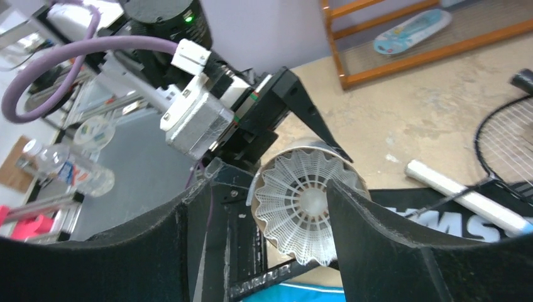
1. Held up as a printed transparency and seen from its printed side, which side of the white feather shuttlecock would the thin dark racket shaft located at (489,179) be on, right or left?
Right.
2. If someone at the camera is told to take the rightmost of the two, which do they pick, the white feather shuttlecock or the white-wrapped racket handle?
The white-wrapped racket handle.
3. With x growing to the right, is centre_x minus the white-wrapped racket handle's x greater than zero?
No.
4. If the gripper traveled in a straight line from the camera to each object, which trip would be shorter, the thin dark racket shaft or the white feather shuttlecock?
The white feather shuttlecock.
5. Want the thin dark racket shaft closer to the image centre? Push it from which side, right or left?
Right.
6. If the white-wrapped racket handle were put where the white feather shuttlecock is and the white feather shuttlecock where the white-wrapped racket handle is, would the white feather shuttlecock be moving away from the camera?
Yes.
